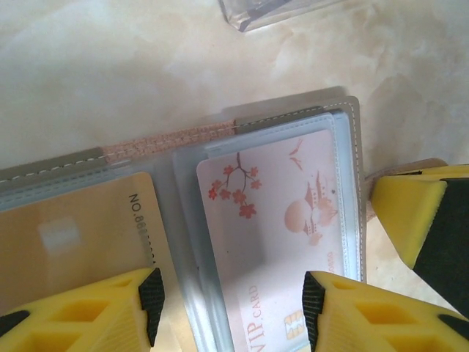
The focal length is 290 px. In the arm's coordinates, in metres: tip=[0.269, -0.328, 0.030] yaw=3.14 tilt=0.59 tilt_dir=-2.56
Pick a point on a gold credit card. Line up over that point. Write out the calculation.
Gold credit card: pixel (89, 235)
Spot straight below the gripper: (223, 276)
Error right in the image ≈ -0.040 m
Error up in the image ≈ 0.020 m
Image right, in the arm's axes = (cos(yaw), sin(yaw)) = (cos(3.14), sin(3.14)) = (-1.000, 0.002)
Image up, in the arm's axes = (-sin(yaw), cos(yaw)) = (-0.002, -1.000)
Move = error right × image right + error up × image up = -0.040 × (-1.000, 0.002) + 0.020 × (-0.002, -1.000) = (0.040, -0.020) m
Goal = tip + move = (0.269, -0.328) + (0.040, -0.020) = (0.309, -0.348) m
Distance to move = √(0.040² + (-0.020)²) = 0.045 m
Already lined up (within 0.02 m)? 0.045 ≥ 0.02, so no
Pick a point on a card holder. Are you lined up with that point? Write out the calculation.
Card holder: pixel (162, 157)
Spot straight below the gripper: (223, 276)
Error right in the image ≈ -0.017 m
Error up in the image ≈ 0.041 m
Image right, in the arm's axes = (cos(yaw), sin(yaw)) = (cos(3.14), sin(3.14)) = (-1.000, 0.002)
Image up, in the arm's axes = (-sin(yaw), cos(yaw)) = (-0.002, -1.000)
Move = error right × image right + error up × image up = -0.017 × (-1.000, 0.002) + 0.041 × (-0.002, -1.000) = (0.017, -0.041) m
Goal = tip + move = (0.269, -0.328) + (0.017, -0.041) = (0.286, -0.369) m
Distance to move = √(0.017² + (-0.041)²) = 0.044 m
Lined up (within 0.02 m)? 0.044 ≥ 0.02, so no
